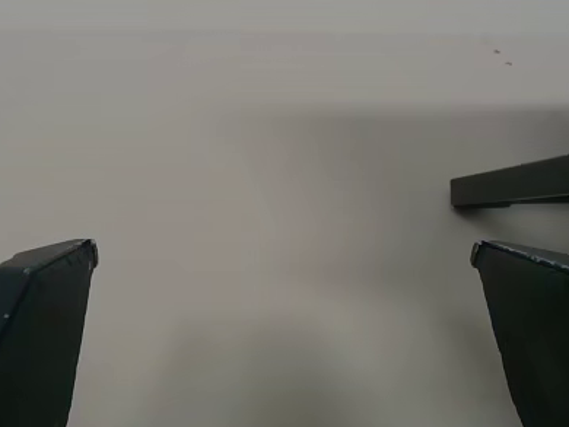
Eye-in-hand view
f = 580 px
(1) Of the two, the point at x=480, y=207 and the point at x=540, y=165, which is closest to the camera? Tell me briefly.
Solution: Should be the point at x=540, y=165.
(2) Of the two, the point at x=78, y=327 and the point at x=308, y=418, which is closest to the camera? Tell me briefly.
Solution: Should be the point at x=78, y=327.
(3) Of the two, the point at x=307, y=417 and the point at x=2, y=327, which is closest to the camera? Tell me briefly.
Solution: Should be the point at x=2, y=327.
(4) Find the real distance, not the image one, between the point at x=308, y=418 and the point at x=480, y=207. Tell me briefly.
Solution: Around 106 millimeters.
